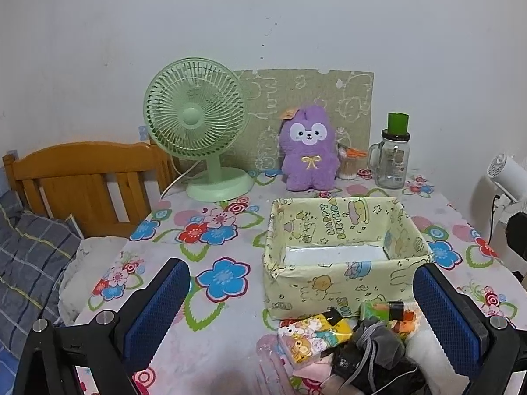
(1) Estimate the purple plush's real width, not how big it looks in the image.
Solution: 125 mm
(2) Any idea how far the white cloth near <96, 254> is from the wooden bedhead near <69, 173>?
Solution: 413 mm
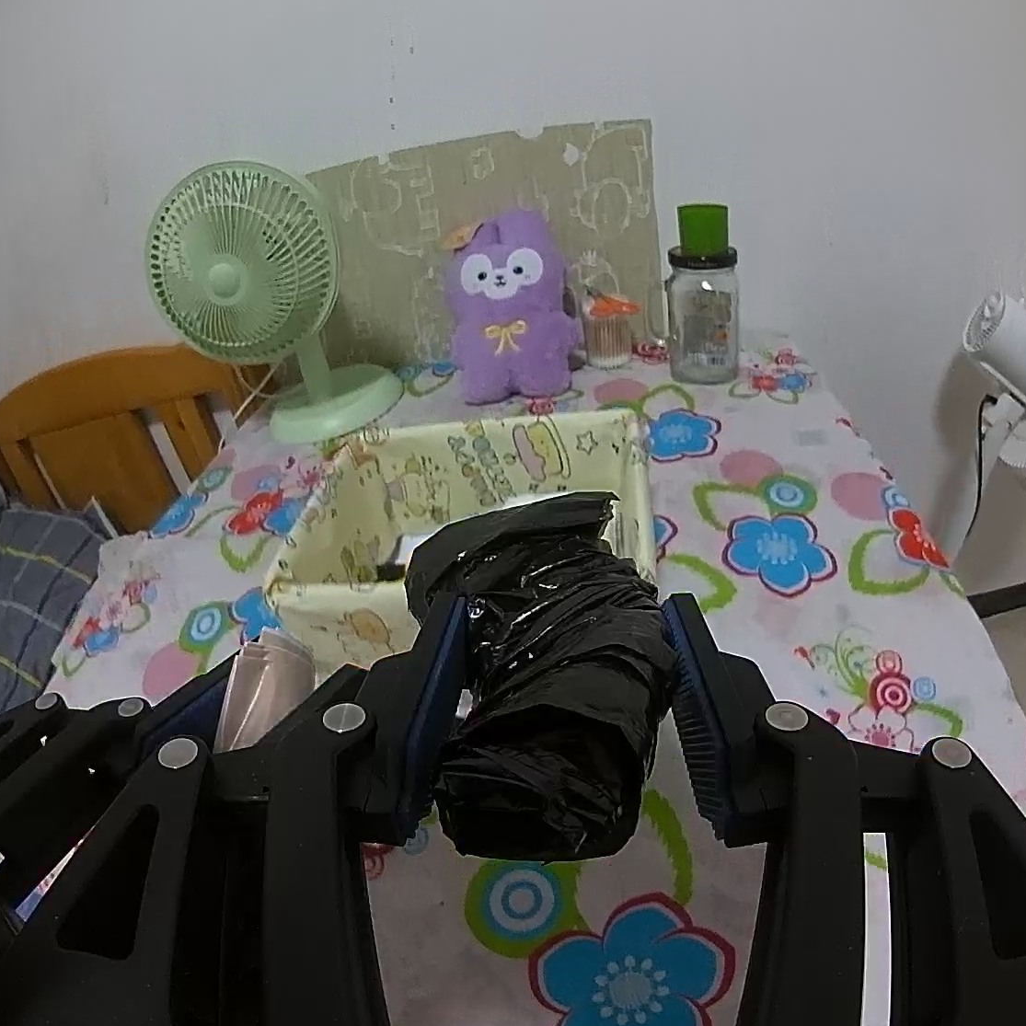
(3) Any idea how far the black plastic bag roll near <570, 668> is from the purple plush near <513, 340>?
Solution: 517 mm
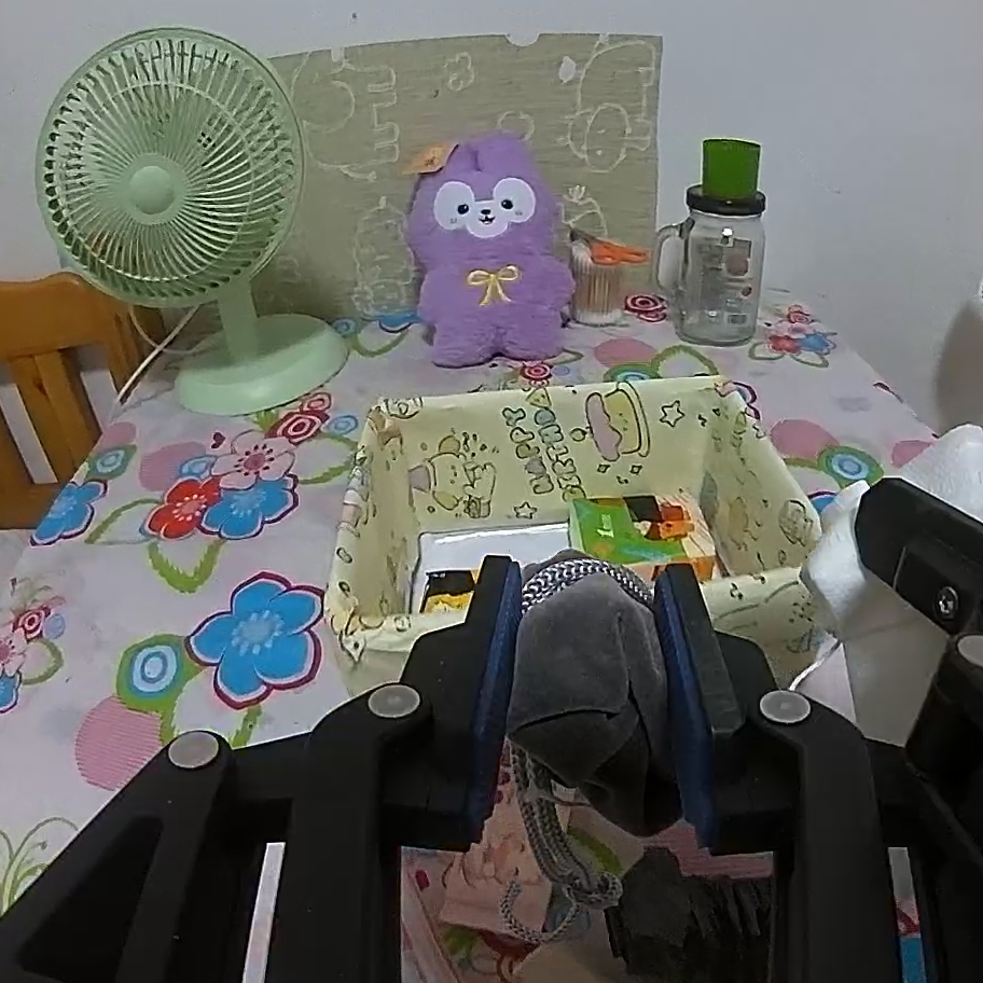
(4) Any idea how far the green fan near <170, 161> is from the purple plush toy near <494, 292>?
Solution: 287 mm
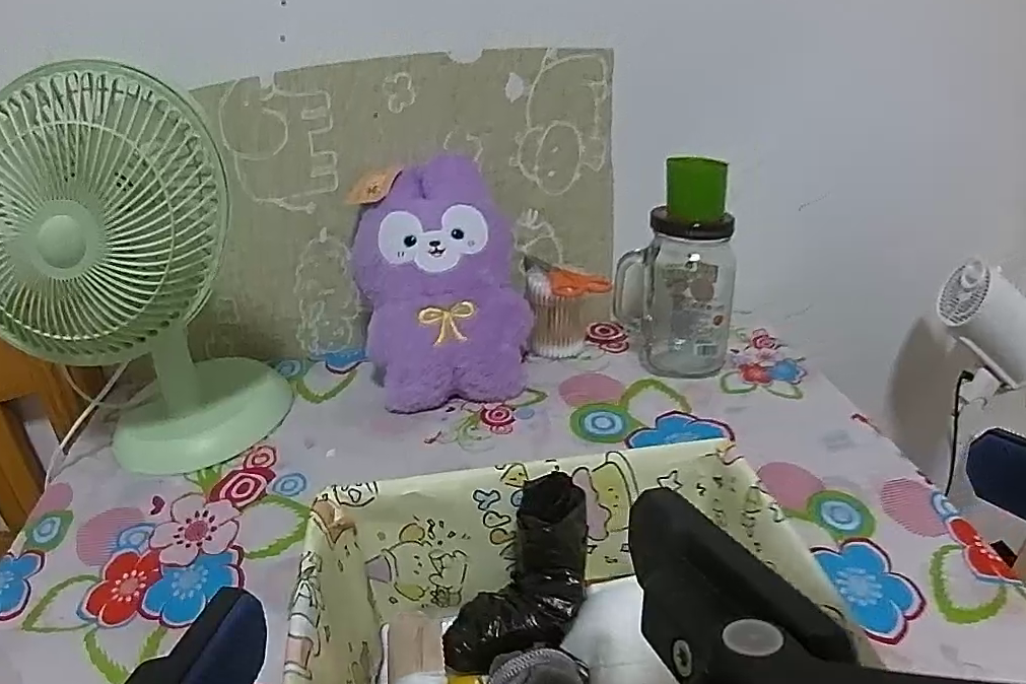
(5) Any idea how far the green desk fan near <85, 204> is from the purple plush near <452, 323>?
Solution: 285 mm
